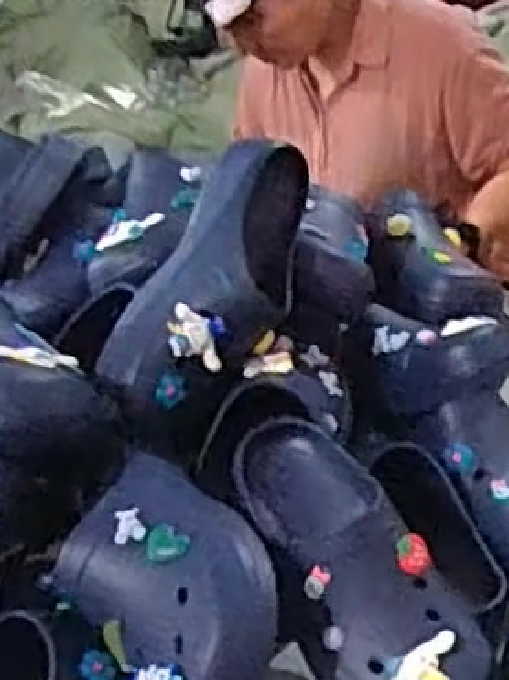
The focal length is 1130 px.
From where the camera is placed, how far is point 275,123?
181.0 centimetres

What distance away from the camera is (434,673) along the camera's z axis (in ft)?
2.35

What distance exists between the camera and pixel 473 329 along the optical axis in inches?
40.33

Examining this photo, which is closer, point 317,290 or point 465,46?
point 317,290

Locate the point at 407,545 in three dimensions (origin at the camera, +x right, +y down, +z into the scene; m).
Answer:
(0.103, 0.139, 0.757)

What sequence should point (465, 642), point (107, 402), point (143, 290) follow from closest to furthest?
point (465, 642), point (107, 402), point (143, 290)

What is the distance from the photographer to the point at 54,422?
84.1 cm

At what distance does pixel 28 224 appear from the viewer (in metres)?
1.17

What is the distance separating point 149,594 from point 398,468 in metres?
0.28

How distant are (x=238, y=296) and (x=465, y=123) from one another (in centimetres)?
90.0

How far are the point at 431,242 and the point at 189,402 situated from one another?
14.52 inches

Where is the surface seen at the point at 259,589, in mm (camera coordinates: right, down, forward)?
(3, 161, 729)

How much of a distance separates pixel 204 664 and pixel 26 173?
619 mm

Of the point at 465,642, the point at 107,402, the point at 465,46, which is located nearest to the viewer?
the point at 465,642

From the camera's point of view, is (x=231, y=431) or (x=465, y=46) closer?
(x=231, y=431)

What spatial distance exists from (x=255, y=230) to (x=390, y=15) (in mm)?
866

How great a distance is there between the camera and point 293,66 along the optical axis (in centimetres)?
174.6

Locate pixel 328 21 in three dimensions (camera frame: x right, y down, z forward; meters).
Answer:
(0.113, -0.473, 1.722)

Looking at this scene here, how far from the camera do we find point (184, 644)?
28.08 inches

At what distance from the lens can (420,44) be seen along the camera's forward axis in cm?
169.8

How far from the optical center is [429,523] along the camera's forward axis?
0.89 metres

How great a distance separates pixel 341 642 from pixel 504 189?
3.704 ft
